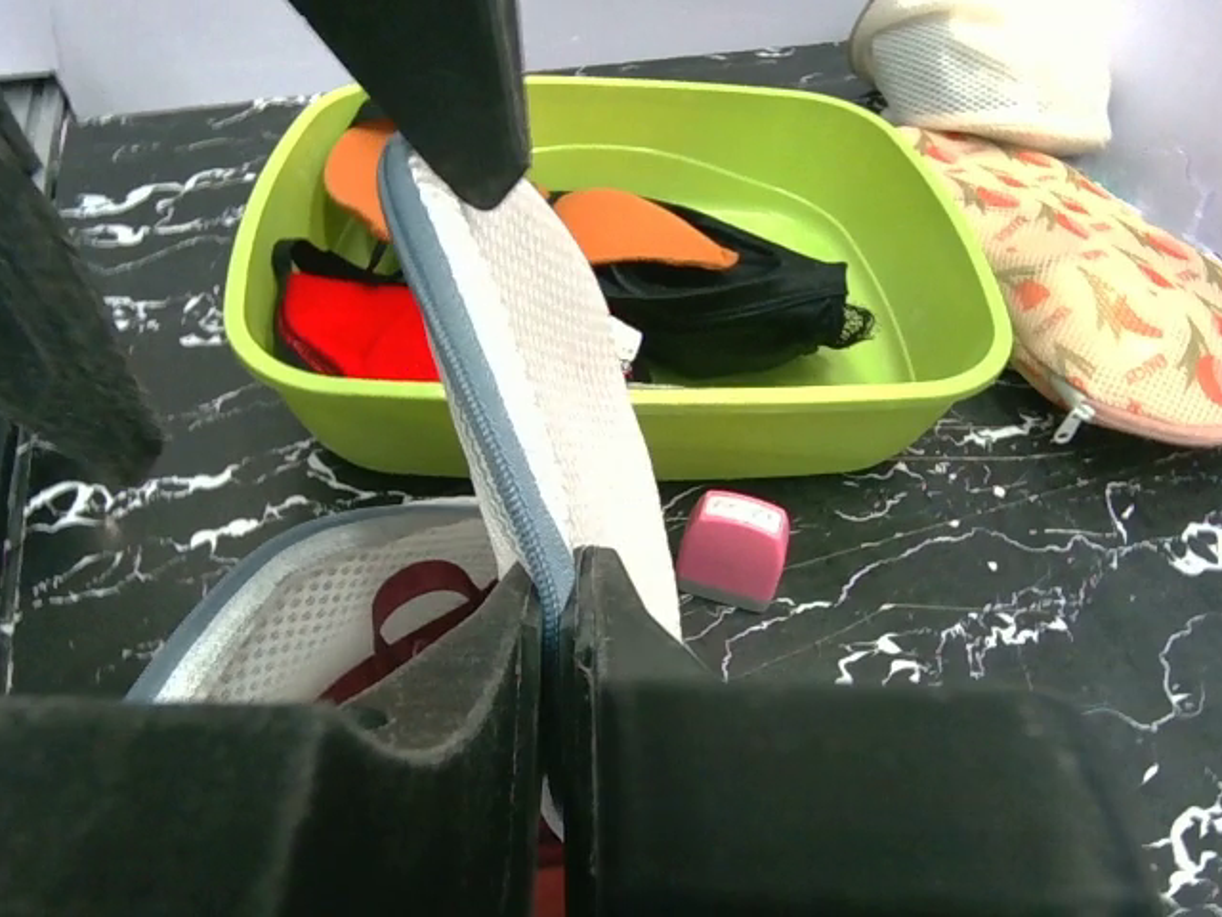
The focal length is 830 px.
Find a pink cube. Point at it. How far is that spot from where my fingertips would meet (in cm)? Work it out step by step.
Where the fingertips would meet: pixel (562, 562), depth ≈ 14.9 cm
Pink cube: pixel (732, 545), depth ≈ 33.1 cm
Forward = object depth - fingertip depth = 33.1 - 14.9 = 18.2 cm
Right of the fingertips ≈ 5.8 cm
Down from the fingertips ≈ 1.4 cm
Total distance = √(forward² + right² + down²) = √(18.2² + 5.8² + 1.4²) = 19.2 cm
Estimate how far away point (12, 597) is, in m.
0.343
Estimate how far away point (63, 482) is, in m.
0.381
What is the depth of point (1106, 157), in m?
0.622
